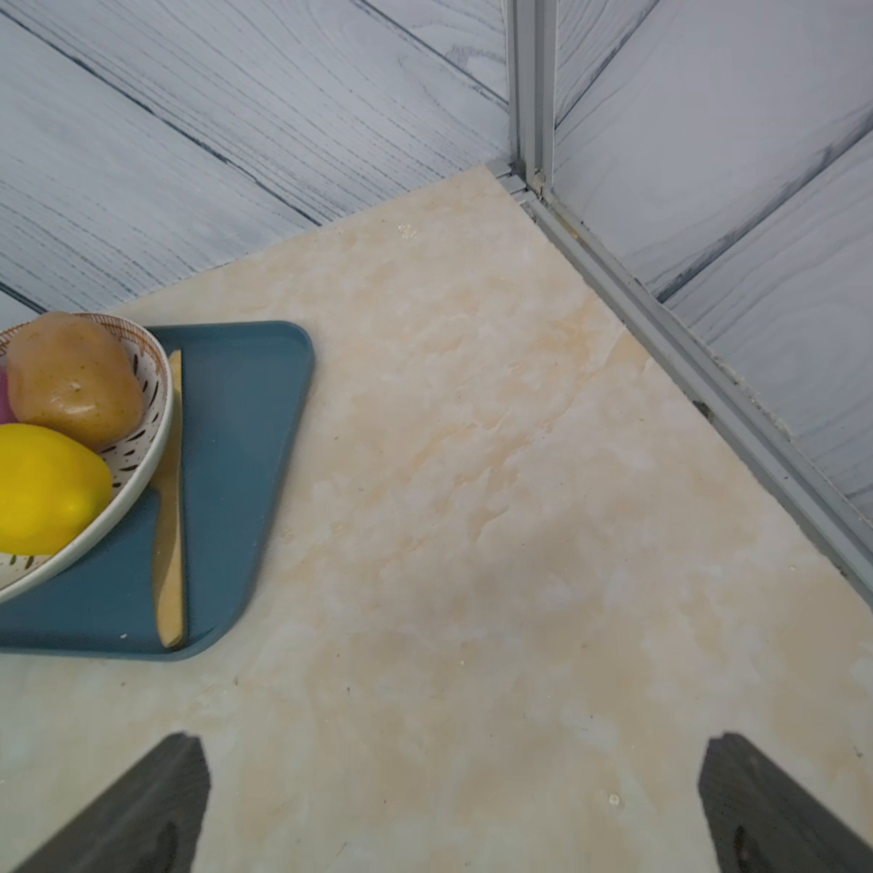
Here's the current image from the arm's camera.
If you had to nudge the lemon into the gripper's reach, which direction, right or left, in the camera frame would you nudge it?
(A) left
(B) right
B
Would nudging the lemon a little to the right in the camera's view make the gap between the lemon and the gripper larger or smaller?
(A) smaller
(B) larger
A
